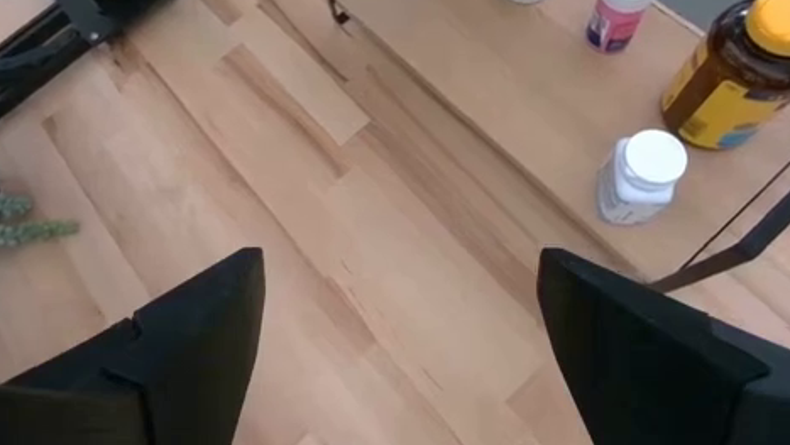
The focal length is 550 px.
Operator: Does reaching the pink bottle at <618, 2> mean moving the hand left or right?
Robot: right
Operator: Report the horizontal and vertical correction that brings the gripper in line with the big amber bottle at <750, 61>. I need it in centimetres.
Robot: right: 24.0 and up: 0.0
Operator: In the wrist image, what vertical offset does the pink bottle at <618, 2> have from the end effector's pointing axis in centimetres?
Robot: up: 3.0
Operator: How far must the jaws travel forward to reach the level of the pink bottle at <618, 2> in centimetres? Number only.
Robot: 35.3
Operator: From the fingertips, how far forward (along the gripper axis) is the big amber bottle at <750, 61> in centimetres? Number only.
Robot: 25.5
